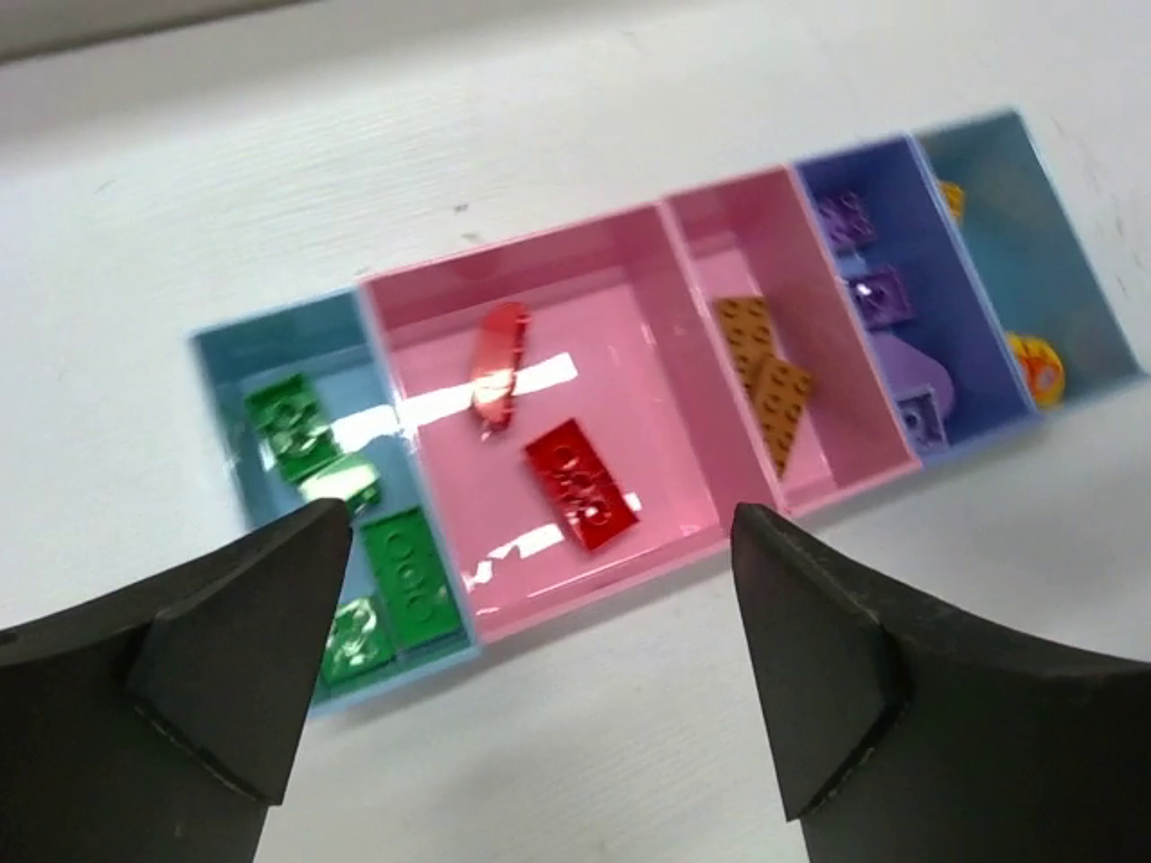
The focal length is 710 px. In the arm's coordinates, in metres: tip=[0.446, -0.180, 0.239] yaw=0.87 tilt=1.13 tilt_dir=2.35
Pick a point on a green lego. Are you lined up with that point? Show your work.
Green lego: at (285, 412)
Spot straight below the gripper: (474, 572)
Error right in the image: about -0.094 m
Error up in the image: about 0.074 m
Image right, in the arm's axes = (cos(yaw), sin(yaw)) = (cos(0.87), sin(0.87)) = (0.645, 0.764)
Image up, in the arm's axes = (-sin(yaw), cos(yaw)) = (-0.764, 0.645)
Move = error right * image right + error up * image up = -0.094 * (0.645, 0.764) + 0.074 * (-0.764, 0.645) = (-0.117, -0.024) m
Target = tip + move = (0.446, -0.180) + (-0.117, -0.024) = (0.329, -0.204) m
Distance to move = sqrt((-0.117)^2 + (-0.024)^2) = 0.119 m
Lined up (within 0.02 m)? 0.119 >= 0.02, so no
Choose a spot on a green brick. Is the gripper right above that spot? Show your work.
Green brick: at (349, 480)
Spot straight below the gripper: (474, 572)
Error right in the image: about -0.061 m
Error up in the image: about 0.040 m
Image right, in the arm's axes = (cos(yaw), sin(yaw)) = (cos(0.87), sin(0.87)) = (0.645, 0.764)
Image up, in the arm's axes = (-sin(yaw), cos(yaw)) = (-0.764, 0.645)
Move = error right * image right + error up * image up = -0.061 * (0.645, 0.764) + 0.040 * (-0.764, 0.645) = (-0.070, -0.021) m
Target = tip + move = (0.446, -0.180) + (-0.070, -0.021) = (0.376, -0.201) m
Distance to move = sqrt((-0.070)^2 + (-0.021)^2) = 0.073 m
Lined up (within 0.02 m)? 0.073 >= 0.02, so no
